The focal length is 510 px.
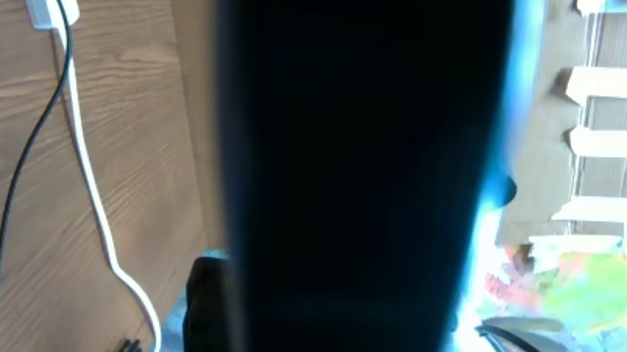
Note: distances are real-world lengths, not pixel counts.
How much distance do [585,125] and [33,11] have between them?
0.93 m

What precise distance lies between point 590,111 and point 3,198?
963 mm

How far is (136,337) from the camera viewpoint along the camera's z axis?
706 millimetres

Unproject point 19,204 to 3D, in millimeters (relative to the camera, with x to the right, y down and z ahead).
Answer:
(-282, 28, 476)

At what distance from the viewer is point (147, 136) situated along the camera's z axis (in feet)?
2.57

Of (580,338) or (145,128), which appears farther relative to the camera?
(580,338)

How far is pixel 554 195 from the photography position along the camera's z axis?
103.5 centimetres

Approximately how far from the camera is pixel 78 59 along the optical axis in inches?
23.39

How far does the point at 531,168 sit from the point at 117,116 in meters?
0.78

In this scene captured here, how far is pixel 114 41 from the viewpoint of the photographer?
687 mm

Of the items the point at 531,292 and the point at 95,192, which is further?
the point at 531,292

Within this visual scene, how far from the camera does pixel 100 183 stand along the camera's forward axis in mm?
633

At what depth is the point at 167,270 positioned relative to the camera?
2.742ft

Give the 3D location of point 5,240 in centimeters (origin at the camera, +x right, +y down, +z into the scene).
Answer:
(-28.3, 6.0, 45.3)

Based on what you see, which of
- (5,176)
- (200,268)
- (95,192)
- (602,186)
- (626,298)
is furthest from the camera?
(626,298)

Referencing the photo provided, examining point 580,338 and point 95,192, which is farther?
point 580,338

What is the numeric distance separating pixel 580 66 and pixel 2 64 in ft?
2.98

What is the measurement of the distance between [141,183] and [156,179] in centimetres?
6.1

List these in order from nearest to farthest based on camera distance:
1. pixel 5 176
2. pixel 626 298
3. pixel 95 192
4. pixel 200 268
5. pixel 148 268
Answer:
pixel 200 268, pixel 5 176, pixel 95 192, pixel 148 268, pixel 626 298

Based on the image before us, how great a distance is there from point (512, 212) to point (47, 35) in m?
0.90

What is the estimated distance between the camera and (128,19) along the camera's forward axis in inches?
28.92

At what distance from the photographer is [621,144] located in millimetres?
986

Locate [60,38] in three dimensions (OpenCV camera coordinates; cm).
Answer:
(-28.2, -15.3, 55.9)
